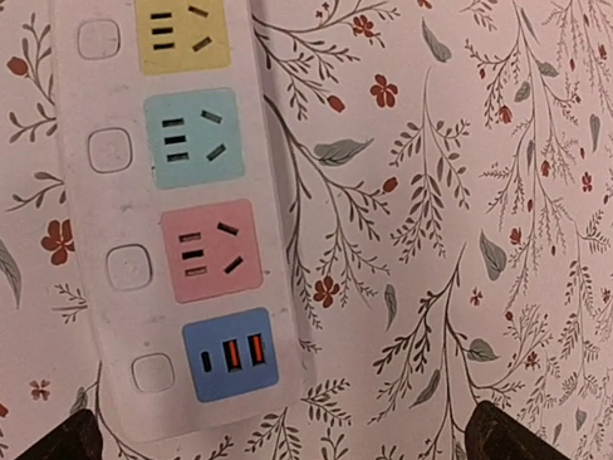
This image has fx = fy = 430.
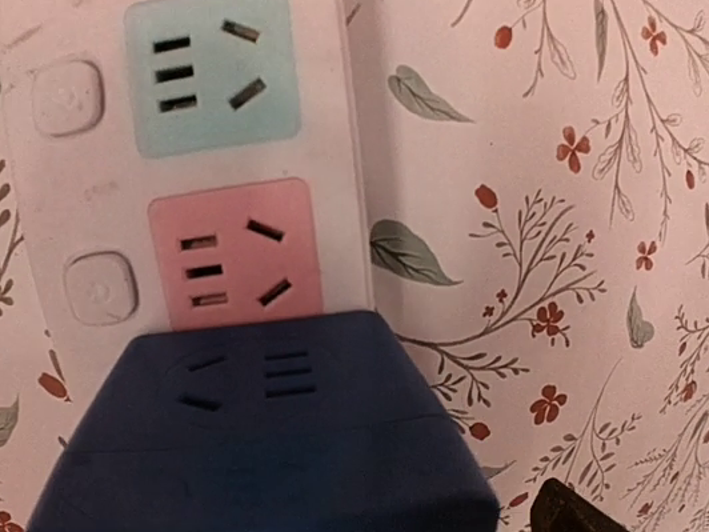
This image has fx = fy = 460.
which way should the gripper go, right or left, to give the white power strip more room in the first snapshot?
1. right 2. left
1.
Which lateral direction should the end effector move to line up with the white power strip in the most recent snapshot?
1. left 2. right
1.
